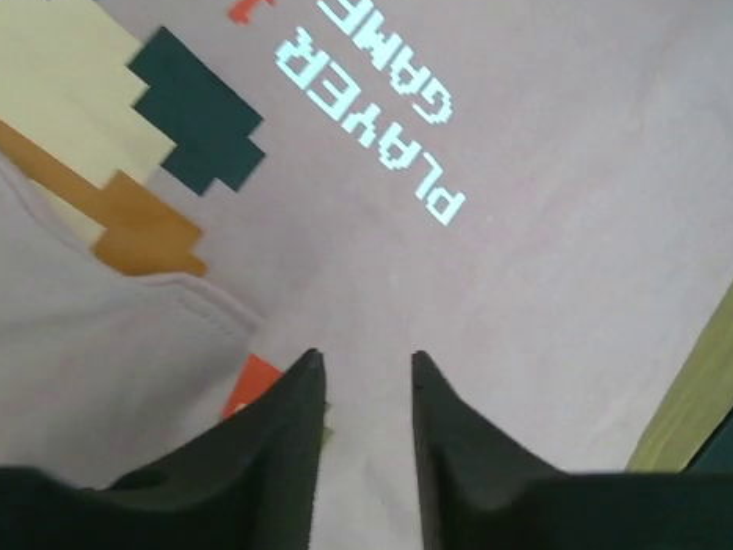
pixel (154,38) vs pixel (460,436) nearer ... pixel (460,436)
